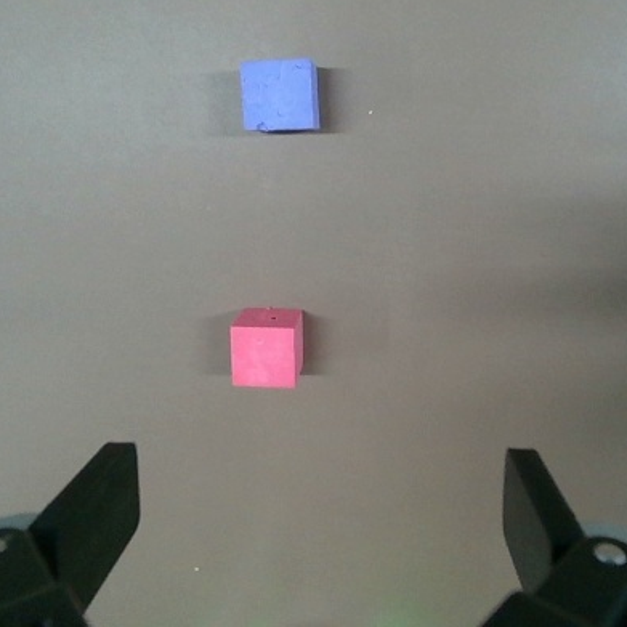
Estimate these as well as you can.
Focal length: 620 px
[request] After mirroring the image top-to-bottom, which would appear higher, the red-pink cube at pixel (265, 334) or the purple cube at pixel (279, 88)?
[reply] the red-pink cube
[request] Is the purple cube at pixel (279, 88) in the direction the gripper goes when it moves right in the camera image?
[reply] no
